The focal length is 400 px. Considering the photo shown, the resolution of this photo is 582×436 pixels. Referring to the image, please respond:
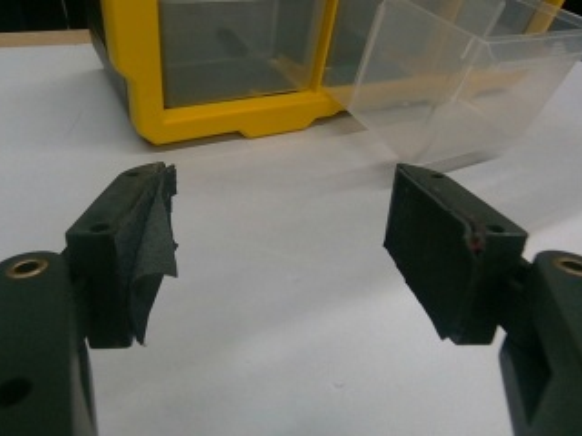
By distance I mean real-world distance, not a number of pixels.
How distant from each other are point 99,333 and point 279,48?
233mm

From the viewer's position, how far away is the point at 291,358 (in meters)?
0.166

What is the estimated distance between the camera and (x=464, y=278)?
3.31 inches

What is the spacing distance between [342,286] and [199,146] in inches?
5.54

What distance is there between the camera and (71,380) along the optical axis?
4.9 cm

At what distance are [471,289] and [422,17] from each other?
0.181 m

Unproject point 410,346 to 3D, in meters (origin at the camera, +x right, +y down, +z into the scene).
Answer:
(0.053, 0.057, 0.181)

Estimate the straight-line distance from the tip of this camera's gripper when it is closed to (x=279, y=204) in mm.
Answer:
130

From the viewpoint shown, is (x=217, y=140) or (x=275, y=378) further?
(x=217, y=140)

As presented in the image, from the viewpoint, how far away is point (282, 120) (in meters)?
0.289

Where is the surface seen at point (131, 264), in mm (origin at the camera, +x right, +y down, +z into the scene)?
(-34, 10, 82)

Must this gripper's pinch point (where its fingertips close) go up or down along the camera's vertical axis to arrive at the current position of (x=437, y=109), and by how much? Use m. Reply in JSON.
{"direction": "up", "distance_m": 0.055}

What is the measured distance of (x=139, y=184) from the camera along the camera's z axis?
94 millimetres

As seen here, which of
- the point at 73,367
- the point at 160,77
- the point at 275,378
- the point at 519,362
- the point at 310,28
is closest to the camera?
the point at 73,367

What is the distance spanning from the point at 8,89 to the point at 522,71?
35.3 cm

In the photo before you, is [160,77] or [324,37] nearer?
[160,77]

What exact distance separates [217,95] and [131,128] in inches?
2.64

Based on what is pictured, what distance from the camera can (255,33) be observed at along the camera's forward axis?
9.70 inches

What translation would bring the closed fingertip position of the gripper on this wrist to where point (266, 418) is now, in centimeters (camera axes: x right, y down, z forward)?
(-0.5, 7.9, 3.8)

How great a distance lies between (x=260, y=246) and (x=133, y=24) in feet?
0.433

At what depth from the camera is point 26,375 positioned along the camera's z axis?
0.160 ft

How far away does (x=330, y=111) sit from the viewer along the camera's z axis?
30.7 cm

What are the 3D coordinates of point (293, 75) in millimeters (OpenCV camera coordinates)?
(2, -103, 286)

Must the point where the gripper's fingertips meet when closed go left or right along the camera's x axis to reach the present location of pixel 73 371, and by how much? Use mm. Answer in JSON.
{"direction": "left", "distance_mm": 26}

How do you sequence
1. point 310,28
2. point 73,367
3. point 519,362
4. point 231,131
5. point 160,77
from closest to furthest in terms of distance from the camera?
point 73,367, point 519,362, point 160,77, point 310,28, point 231,131

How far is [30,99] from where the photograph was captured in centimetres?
28.0

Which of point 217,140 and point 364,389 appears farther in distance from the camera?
point 217,140
